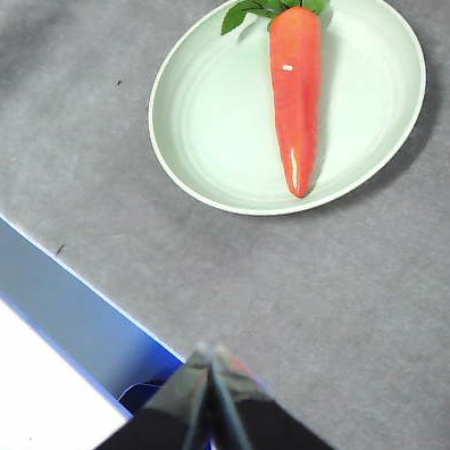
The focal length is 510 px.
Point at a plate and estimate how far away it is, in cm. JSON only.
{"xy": [210, 101], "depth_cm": 41.1}
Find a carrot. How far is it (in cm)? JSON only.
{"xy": [294, 27], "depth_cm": 36.3}
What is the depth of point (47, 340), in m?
0.419
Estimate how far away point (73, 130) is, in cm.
44.2
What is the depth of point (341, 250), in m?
0.341
